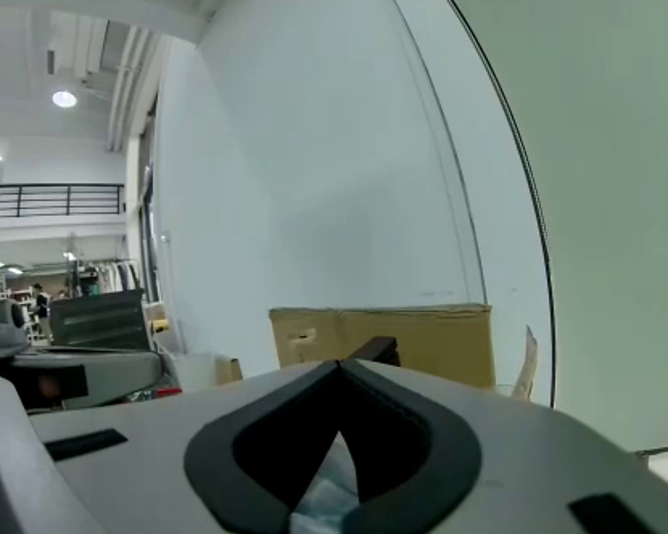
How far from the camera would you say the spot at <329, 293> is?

61.2 cm

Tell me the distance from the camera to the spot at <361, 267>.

53.9 cm

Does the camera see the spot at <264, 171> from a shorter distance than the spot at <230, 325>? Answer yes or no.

Yes

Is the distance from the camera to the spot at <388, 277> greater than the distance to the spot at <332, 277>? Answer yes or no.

No

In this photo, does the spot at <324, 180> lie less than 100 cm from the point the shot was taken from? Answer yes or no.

Yes

